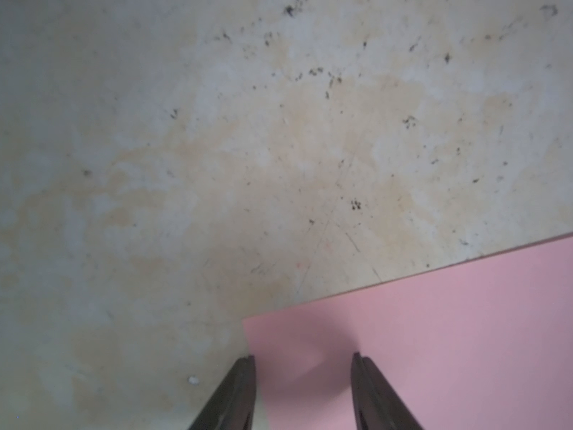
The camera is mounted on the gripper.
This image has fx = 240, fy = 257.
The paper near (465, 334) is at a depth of 8.8cm.
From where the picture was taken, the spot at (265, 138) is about 8.4cm away.
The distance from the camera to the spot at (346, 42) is 8.1cm.
